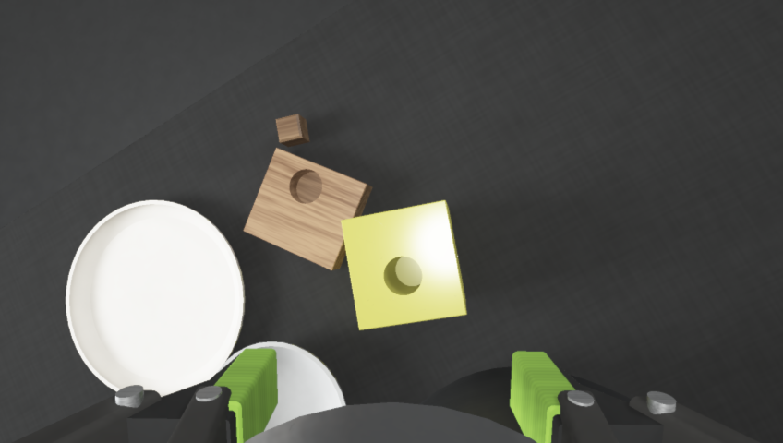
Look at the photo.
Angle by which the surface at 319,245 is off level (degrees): 0 degrees
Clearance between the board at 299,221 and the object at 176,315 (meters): 0.018 m
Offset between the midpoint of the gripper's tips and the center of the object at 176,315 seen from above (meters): 0.220 m
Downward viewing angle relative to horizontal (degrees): 80 degrees
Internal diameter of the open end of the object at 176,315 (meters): 0.148 m
